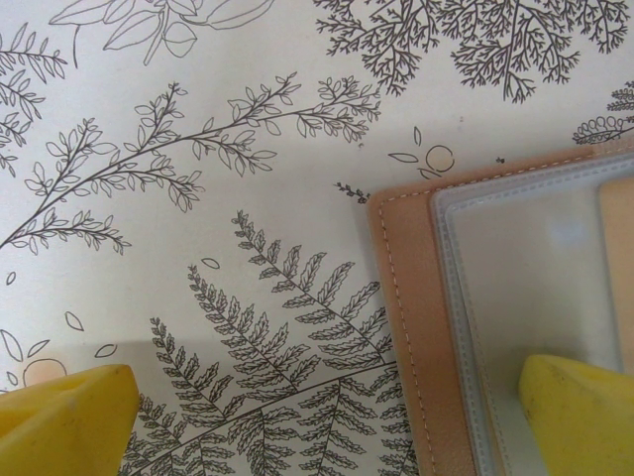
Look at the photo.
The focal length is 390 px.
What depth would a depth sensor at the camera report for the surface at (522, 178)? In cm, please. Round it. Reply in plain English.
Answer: 9 cm or so.
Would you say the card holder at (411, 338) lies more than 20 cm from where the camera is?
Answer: No.
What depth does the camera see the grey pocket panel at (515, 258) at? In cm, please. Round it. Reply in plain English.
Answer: It's 9 cm away.
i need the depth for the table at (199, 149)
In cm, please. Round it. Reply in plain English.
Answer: I'd estimate 11 cm.
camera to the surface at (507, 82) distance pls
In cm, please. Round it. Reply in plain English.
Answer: I'd estimate 10 cm.
